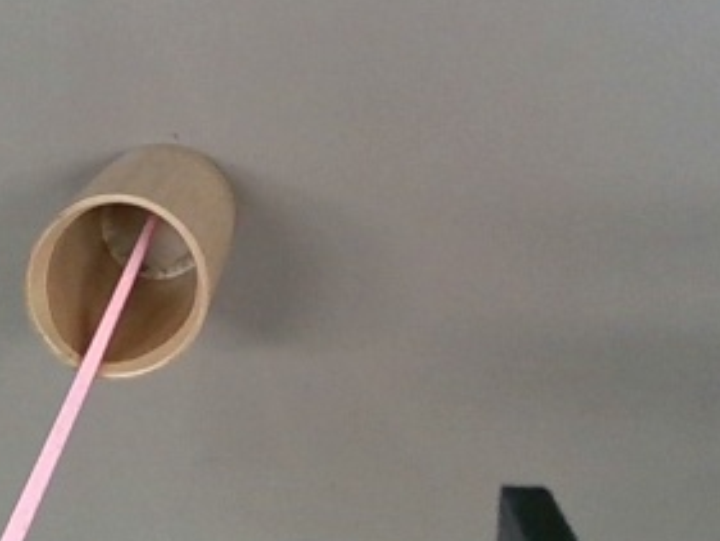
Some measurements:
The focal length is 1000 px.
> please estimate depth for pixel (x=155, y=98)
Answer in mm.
about 518 mm
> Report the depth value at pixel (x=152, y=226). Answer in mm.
about 499 mm
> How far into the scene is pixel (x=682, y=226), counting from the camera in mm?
about 548 mm
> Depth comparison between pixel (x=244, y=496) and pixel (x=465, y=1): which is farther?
pixel (x=244, y=496)
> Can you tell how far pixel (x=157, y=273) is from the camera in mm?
about 536 mm
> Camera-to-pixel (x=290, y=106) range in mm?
about 521 mm
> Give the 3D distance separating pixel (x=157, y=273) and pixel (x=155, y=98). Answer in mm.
about 94 mm
